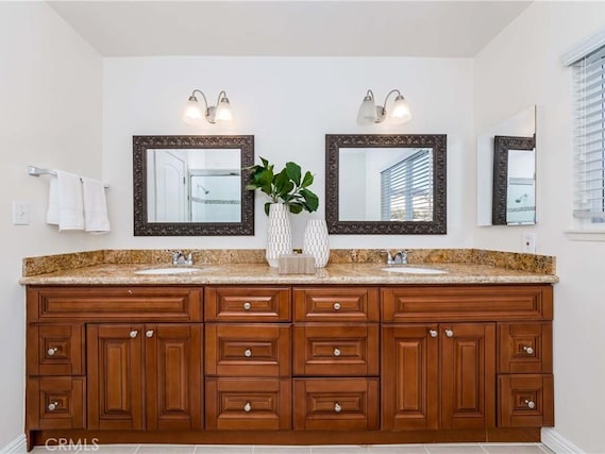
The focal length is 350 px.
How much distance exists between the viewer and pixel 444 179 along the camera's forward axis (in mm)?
2435

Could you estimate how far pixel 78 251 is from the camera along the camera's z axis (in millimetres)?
2100

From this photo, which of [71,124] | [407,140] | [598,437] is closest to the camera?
[598,437]

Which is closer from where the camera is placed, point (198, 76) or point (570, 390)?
point (570, 390)

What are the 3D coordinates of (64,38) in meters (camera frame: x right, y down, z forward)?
(-1.38, -1.09, 1.98)

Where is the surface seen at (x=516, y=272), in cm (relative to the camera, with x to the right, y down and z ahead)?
(113, 24, 191)

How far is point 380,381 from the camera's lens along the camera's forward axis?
176cm

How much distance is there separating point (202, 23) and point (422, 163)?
163cm

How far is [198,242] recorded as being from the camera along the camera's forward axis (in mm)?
2361

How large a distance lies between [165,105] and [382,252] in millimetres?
1786

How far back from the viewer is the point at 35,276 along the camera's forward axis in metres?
1.70

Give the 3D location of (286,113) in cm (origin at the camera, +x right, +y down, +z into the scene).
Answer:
(-11, -78, 240)

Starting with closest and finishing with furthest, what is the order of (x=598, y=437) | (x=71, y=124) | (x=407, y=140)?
(x=598, y=437) → (x=71, y=124) → (x=407, y=140)

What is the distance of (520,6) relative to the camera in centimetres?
195

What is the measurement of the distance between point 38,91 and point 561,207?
2717 millimetres

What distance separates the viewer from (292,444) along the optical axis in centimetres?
180

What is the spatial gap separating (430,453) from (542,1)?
2356 mm

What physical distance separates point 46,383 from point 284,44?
2.31 metres

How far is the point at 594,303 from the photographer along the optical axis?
1.60 meters

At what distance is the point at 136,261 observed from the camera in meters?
2.35

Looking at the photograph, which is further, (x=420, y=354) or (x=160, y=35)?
(x=160, y=35)

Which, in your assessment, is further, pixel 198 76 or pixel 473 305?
pixel 198 76

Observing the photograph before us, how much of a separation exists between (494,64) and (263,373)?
2.29m
